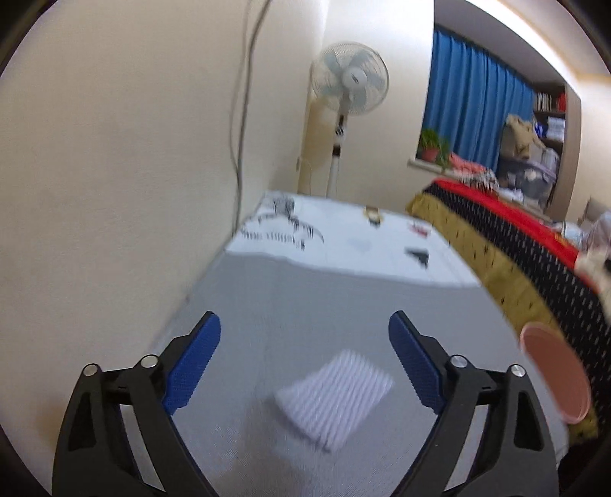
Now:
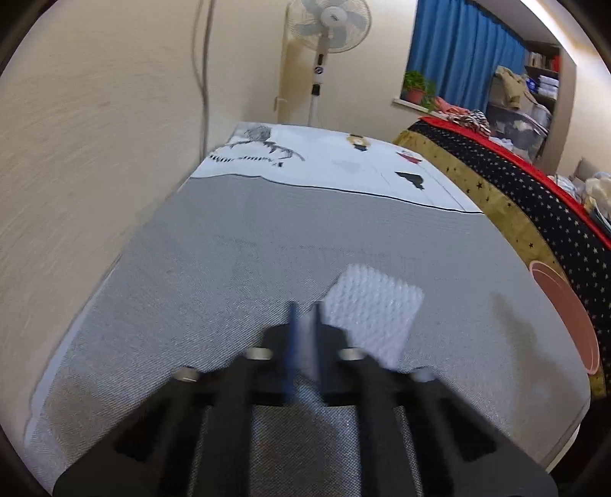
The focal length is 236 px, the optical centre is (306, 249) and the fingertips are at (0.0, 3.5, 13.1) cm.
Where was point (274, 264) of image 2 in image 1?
[292, 344]
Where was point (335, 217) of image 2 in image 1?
[345, 302]
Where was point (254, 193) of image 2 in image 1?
[279, 275]
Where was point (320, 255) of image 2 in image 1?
[331, 336]
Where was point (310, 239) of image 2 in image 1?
[323, 323]
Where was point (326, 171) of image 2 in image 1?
[342, 252]
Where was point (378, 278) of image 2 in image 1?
[362, 363]
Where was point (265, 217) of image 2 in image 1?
[288, 301]
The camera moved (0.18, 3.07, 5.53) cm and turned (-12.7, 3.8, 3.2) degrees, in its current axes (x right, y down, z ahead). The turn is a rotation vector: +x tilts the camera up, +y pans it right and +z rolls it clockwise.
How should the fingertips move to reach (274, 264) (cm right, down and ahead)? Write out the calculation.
Same point in image 1: (292, 344)
Lens distortion: too large to triangulate
Depth ≈ 17.3 cm
Right of the camera = (x - centre x) * depth / focal length = (274 - 306) * 17.3 / 236 = -2.3 cm
Down from the camera = (y - centre y) * depth / focal length = (264 - 249) * 17.3 / 236 = 1.1 cm
From the fingertips = (right, down, depth) - fingertips = (-2.3, 1.1, 17.3) - (0.0, 3.5, 13.1) = (-2.3, -2.4, 4.2) cm
Between the fingers? no
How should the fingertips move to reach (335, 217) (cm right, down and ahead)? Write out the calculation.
Same point in image 1: (345, 302)
Lens distortion: small
Corrected for the turn = (345, 302) rotated by (12.7, -3.8, -3.2) degrees = (330, 247)
Disparity in y = 247 - 217 = 30 px
Pixels from centre = 247 - 249 = -2 px
Depth = (focal length * move down - pixels from centre * move ahead) / disparity = (236 * 3.07 - (-2) * 5.53) / 30 = (724.52 - (-11.06)) / 30 = 735.58 / 30 = 24.5 cm
Right of the camera = (x - centre x) * depth / focal length = (335 - 306) * 24.5 / 236 = 3.0 cm
Down from the camera = (y - centre y) * depth / focal length = (217 - 249) * 24.5 / 236 = -3.3 cm
From the fingertips = (right, down, depth) - fingertips = (3.0, -3.3, 24.5) - (0.0, 3.5, 13.1) = (3.0, -6.8, 11.4) cm
Between the fingers? no
